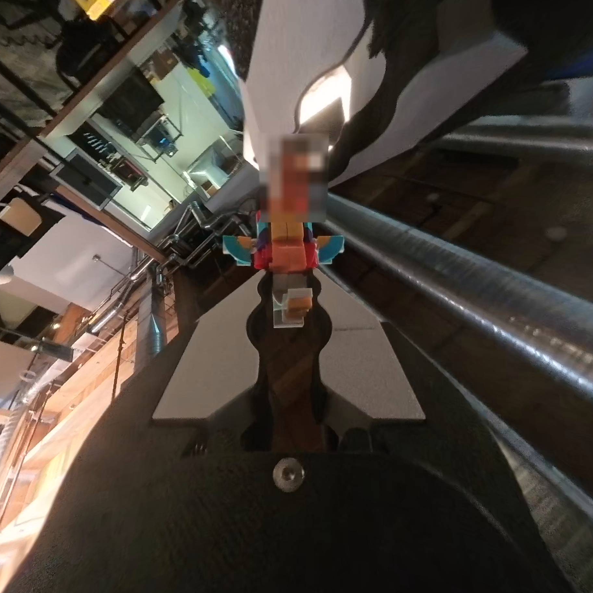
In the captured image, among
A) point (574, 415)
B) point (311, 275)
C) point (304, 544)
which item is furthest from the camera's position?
point (574, 415)

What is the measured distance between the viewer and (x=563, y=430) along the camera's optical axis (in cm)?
165.1

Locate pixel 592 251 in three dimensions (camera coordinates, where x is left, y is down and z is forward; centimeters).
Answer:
(-216.4, -32.9, 196.6)

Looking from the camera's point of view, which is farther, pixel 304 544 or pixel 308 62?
pixel 308 62

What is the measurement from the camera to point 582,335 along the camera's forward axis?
4.300ft

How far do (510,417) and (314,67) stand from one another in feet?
7.999

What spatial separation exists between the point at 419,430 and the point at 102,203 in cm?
224.4

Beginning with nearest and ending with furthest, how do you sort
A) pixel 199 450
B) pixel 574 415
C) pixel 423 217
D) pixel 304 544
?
1. pixel 304 544
2. pixel 199 450
3. pixel 574 415
4. pixel 423 217

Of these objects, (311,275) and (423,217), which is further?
(423,217)

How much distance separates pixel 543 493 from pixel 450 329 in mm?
1309

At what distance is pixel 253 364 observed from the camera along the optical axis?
78mm

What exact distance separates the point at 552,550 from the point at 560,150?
8.146ft

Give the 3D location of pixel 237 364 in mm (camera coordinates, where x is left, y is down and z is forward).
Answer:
(18, 20, 78)

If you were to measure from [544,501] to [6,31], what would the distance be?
4.468 meters

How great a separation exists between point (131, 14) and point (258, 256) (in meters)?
6.035

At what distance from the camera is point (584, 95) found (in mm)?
2119

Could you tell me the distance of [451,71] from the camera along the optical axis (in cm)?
7.6

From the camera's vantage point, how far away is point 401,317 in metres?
2.678

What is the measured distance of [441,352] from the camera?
7.553ft

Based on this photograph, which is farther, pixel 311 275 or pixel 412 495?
pixel 311 275

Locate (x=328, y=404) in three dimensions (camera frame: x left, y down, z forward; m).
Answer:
(-0.008, 0.029, 0.072)

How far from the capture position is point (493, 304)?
1.612m

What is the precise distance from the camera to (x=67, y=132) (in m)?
1.945
